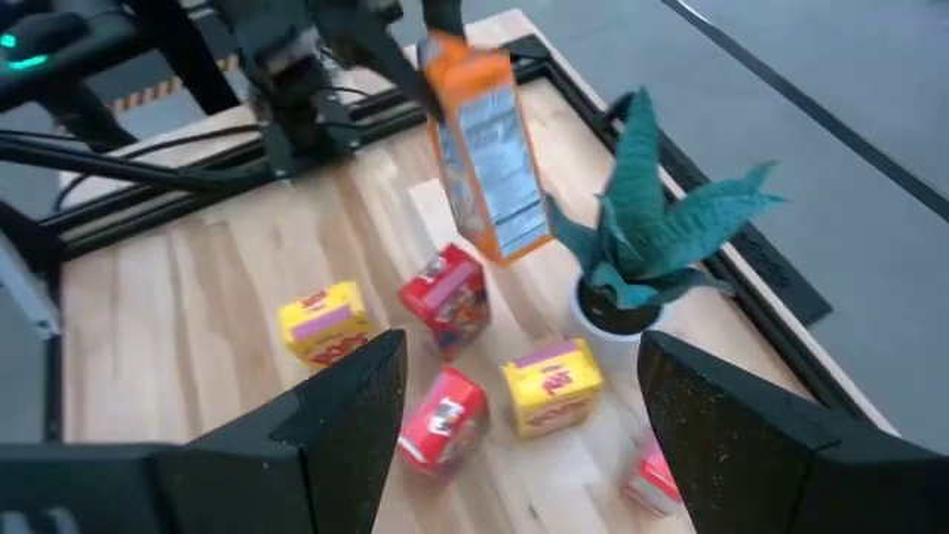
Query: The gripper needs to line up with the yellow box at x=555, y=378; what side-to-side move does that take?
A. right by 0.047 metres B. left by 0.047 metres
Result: A.
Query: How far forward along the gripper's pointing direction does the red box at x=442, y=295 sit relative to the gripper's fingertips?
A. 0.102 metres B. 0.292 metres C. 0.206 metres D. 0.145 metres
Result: B.
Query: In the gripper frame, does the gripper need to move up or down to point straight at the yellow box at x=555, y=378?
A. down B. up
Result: A.
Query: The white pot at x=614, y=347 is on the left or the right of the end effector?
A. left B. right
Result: B.
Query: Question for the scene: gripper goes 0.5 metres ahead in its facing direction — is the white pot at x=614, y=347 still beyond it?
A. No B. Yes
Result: A.
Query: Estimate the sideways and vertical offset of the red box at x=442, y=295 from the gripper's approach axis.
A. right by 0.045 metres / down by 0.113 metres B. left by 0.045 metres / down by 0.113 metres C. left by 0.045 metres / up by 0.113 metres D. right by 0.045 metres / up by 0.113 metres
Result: B.
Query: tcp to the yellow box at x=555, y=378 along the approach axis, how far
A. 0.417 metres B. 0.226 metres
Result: B.
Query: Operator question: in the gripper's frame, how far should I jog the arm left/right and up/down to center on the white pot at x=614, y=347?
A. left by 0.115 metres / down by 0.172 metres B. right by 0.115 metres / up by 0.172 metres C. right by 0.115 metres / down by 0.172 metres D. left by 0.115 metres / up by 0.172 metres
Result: C.
